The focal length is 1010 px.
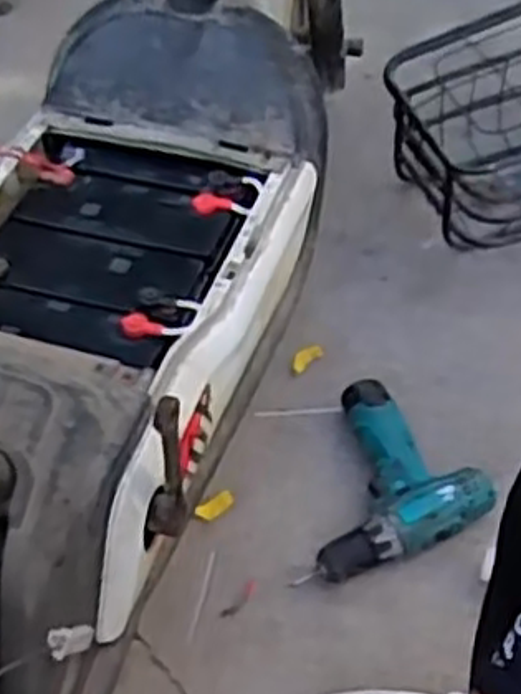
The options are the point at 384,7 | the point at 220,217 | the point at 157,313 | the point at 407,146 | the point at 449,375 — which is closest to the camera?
the point at 157,313

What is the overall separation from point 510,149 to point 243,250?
1.974 ft

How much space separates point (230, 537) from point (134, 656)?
0.493ft

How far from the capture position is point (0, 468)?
59.4 centimetres

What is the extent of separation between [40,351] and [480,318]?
625mm

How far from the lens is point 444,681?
88.5 cm

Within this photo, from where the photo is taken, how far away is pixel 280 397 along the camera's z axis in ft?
3.559

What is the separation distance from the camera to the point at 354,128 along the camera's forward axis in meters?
1.350

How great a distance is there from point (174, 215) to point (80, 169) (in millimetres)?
105

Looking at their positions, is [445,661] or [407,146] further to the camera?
[407,146]

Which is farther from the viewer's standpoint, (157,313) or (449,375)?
(449,375)

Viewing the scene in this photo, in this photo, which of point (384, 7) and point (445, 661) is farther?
point (384, 7)

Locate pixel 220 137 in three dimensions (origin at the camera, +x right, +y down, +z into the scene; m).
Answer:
(-0.034, -0.178, 0.887)

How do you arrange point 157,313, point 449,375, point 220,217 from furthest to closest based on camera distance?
1. point 449,375
2. point 220,217
3. point 157,313

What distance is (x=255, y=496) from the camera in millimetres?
1011

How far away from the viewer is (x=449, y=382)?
1.122 metres

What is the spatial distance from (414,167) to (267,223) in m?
0.490

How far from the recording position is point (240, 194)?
86.5 centimetres

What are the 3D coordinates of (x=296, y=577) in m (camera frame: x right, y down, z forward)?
(0.035, 0.219, 0.941)

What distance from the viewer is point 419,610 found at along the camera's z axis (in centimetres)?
92.0

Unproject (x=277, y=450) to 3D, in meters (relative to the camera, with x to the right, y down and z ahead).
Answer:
(0.017, 0.109, 1.044)

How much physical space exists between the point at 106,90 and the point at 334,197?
1.367 feet

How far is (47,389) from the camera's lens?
659mm
